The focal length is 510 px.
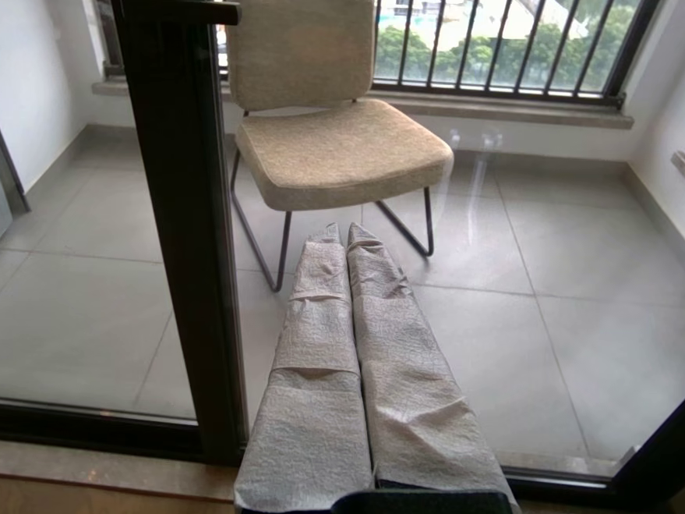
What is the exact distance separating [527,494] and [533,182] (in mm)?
1385

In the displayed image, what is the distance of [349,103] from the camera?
6.428 ft

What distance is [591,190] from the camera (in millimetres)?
2210

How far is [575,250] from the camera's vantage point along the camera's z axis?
1935 mm

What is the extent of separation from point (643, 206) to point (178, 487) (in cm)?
202.3

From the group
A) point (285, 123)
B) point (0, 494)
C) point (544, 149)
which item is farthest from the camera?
point (544, 149)

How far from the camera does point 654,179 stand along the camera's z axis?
7.041 feet

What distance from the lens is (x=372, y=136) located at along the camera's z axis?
1.741 meters

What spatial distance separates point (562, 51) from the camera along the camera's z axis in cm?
219.3

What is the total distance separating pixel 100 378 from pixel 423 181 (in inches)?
44.48

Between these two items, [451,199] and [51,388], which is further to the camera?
[451,199]

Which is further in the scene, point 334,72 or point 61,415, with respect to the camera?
point 334,72

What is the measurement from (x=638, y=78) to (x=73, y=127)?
2.393 m

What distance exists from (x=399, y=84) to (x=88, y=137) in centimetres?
145.5

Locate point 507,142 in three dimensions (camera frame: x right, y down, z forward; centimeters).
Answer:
(71.9, -49.0, 230.3)

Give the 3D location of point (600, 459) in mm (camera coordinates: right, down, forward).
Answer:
(654, 518, 1322)

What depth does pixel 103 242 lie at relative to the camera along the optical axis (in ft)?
6.008

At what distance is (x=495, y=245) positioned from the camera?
6.365 ft

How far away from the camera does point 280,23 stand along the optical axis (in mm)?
1701

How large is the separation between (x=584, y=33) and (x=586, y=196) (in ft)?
2.126

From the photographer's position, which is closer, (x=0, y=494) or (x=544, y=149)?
(x=0, y=494)

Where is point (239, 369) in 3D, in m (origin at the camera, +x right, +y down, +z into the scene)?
(-0.213, 0.239, 1.045)

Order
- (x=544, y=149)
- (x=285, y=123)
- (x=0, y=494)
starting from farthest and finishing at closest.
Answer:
(x=544, y=149), (x=285, y=123), (x=0, y=494)
